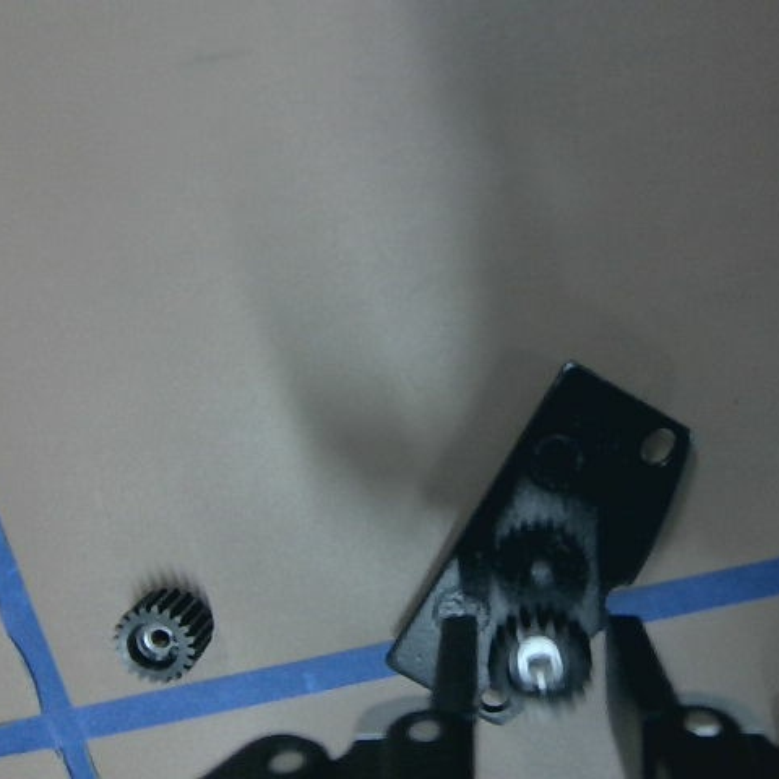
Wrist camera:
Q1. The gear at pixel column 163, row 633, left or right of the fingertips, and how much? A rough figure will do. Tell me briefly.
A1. For the gear at pixel column 163, row 633: 93 mm left.

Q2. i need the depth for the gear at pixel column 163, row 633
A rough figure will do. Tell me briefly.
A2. About 190 mm from the camera.

